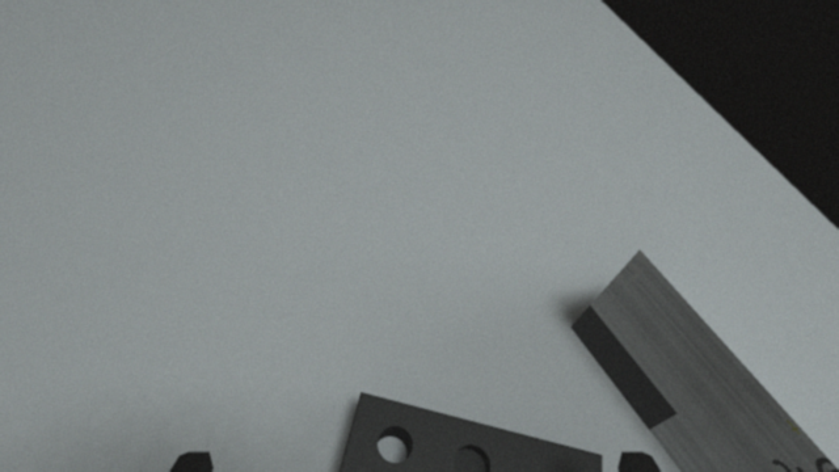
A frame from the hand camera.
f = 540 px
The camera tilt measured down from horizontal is 52°.
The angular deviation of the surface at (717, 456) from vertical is 0°.
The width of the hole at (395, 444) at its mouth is 0.4in.
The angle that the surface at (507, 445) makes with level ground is 0°.
